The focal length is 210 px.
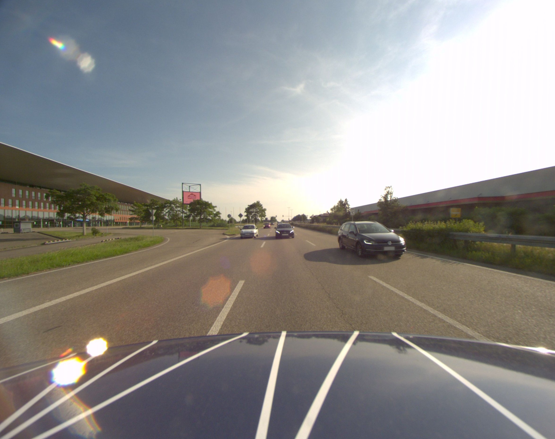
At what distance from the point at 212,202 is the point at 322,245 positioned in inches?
2245

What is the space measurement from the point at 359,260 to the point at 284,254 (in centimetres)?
392

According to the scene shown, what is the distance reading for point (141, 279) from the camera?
706 cm

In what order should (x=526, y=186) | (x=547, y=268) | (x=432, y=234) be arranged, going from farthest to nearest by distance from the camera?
(x=526, y=186), (x=432, y=234), (x=547, y=268)

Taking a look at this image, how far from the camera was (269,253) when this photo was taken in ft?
38.0

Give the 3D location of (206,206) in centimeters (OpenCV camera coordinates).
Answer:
(-2156, -390, 6581)

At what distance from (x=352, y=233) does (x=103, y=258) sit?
13531mm

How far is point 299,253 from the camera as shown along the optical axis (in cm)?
1132

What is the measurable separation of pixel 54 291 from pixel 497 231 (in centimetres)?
4240

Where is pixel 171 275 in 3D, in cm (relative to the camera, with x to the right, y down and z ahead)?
(-365, 191, 745)

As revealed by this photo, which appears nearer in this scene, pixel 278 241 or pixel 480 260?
pixel 480 260

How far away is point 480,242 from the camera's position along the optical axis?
7.83m

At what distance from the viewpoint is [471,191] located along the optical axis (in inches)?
1655

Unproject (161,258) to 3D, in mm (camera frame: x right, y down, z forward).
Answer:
(-6188, 2067, 11652)

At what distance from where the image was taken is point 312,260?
30.3ft

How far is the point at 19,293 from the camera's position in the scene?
6041 mm

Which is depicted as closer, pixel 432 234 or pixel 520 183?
pixel 432 234

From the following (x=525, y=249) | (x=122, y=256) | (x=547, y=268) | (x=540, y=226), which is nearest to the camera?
(x=547, y=268)

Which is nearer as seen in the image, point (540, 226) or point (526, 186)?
point (540, 226)

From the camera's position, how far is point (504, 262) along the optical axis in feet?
21.1

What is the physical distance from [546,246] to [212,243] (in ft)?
61.4

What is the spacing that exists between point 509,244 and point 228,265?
9820mm

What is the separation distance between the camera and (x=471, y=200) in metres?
37.6
